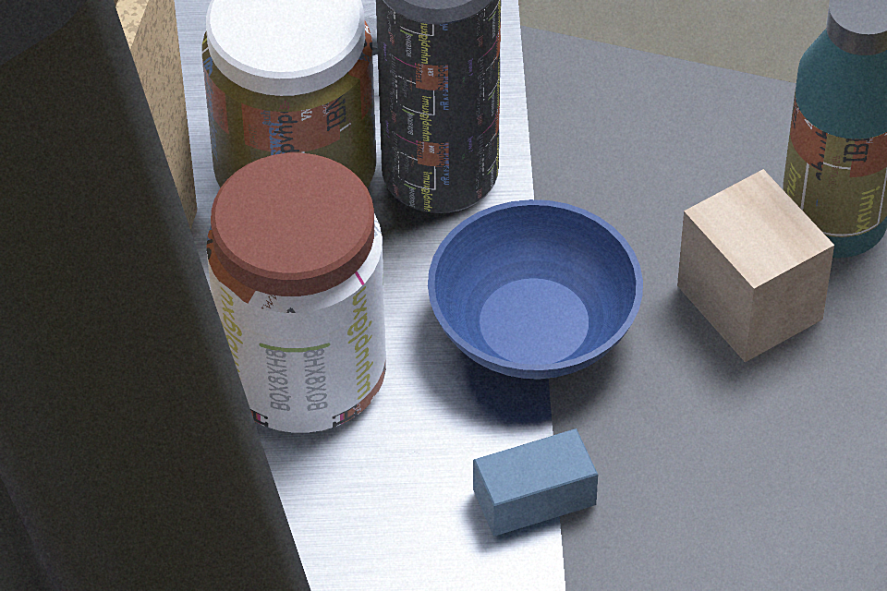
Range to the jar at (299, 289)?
~1.23m.

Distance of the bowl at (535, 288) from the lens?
~1.35m.

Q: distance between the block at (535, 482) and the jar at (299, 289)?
~0.13m.

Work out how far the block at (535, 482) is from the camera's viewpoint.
~1.27m.

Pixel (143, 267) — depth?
~0.71m.

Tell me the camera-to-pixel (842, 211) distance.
~1.34m.

